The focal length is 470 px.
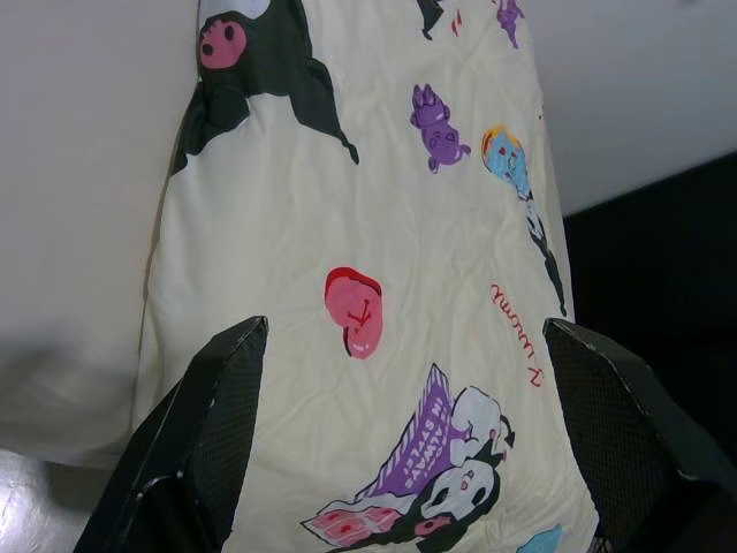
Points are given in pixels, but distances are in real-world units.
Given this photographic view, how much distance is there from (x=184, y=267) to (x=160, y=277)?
0.015 metres

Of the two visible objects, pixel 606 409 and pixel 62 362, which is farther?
pixel 62 362

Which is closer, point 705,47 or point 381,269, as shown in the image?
point 381,269

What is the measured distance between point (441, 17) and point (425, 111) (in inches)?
7.52

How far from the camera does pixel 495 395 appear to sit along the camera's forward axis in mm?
502

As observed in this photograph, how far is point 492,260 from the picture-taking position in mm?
579

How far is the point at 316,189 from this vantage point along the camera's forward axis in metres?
0.366

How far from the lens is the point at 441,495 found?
1.397 ft

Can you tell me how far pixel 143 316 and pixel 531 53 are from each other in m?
0.857

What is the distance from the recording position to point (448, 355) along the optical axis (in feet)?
1.487

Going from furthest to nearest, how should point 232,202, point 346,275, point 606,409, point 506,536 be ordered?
point 506,536 → point 346,275 → point 232,202 → point 606,409

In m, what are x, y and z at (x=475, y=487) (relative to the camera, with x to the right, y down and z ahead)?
(0.106, 0.230, 0.461)

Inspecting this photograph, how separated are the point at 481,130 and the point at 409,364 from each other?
0.405 meters

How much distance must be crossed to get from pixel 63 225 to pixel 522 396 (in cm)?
49.8

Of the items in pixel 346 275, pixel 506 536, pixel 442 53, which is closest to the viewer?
pixel 346 275

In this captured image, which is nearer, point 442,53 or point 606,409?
point 606,409

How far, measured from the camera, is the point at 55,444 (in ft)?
1.071

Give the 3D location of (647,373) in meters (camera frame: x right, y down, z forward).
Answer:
(0.050, 0.020, 0.080)

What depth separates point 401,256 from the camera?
1.441 ft

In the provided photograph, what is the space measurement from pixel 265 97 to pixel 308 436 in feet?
0.824

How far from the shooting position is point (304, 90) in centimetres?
37.3

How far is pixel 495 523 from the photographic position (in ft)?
1.760

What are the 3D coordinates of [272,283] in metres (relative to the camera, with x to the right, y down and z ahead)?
(-0.070, 0.013, 0.318)
